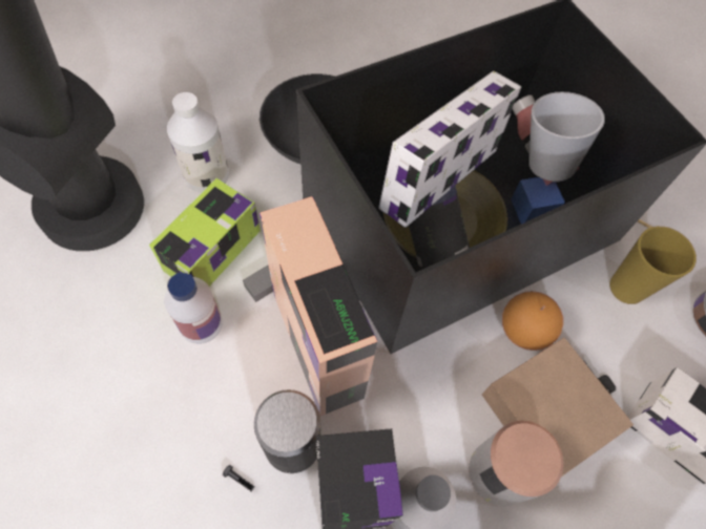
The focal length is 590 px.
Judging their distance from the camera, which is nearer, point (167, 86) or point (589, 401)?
point (589, 401)

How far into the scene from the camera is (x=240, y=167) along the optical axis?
867 mm

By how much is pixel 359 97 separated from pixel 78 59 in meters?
0.53

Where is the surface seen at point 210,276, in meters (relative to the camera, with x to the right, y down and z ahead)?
(-0.184, 0.015, 0.760)

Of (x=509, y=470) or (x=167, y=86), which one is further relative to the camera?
(x=167, y=86)

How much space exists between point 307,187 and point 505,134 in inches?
13.44

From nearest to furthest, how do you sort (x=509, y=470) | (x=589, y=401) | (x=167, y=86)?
(x=509, y=470) → (x=589, y=401) → (x=167, y=86)

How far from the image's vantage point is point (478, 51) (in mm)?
744

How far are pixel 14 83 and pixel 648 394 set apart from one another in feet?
2.51

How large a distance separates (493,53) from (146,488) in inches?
26.68

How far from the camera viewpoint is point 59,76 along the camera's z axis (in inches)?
23.57

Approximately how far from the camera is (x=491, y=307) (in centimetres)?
77.9

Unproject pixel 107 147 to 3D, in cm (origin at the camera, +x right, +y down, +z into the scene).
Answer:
(-36.3, -17.3, 87.3)

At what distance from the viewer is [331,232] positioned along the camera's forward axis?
0.77 metres

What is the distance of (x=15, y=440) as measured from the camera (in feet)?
2.22

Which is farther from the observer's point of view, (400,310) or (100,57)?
(100,57)

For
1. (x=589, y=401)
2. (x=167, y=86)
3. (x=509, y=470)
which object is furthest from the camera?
(x=167, y=86)

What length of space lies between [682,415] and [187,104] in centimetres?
68.4

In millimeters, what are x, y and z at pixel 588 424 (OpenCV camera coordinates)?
(268, 182, 661)

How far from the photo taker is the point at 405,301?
23.67 inches

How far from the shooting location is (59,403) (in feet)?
2.29

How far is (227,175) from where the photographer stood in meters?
0.85

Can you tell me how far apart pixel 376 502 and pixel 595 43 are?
1.986 feet
